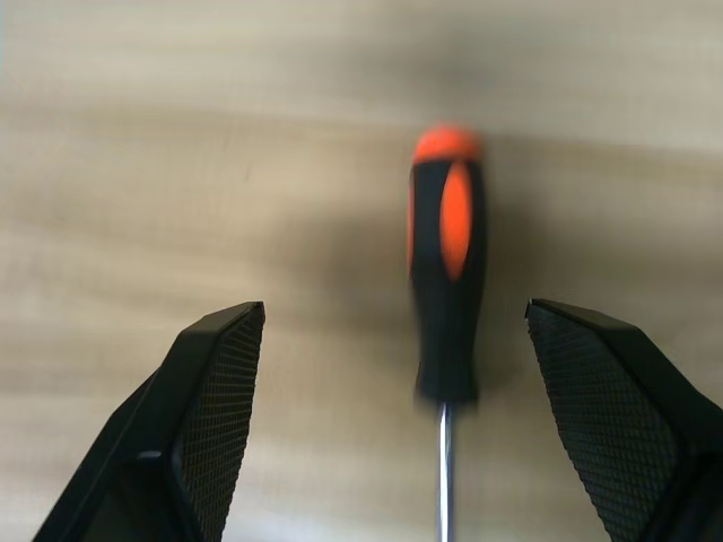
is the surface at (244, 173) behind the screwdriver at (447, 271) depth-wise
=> Yes
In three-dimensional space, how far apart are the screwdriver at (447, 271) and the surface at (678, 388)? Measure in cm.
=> 7.3
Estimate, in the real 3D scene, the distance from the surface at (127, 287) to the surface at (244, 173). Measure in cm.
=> 6.0
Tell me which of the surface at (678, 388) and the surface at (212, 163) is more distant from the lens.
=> surface at (212, 163)
